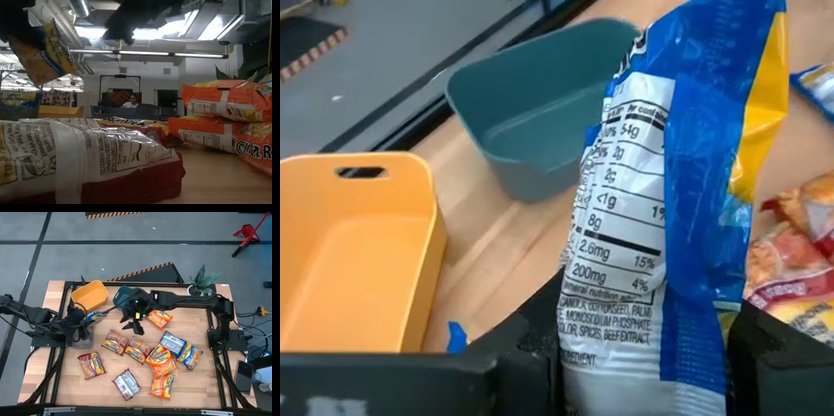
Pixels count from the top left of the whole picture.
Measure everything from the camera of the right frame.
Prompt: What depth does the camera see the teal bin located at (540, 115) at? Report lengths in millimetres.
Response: 436 mm

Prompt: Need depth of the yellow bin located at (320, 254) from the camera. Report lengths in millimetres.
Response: 357 mm

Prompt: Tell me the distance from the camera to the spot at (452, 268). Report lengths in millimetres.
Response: 338 mm

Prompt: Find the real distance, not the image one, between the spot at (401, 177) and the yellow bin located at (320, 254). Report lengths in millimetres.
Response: 114 mm

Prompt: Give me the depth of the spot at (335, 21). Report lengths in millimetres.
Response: 2324 mm

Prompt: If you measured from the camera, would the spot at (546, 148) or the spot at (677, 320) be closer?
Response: The spot at (677, 320)

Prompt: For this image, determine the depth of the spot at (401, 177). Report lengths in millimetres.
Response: 325 mm

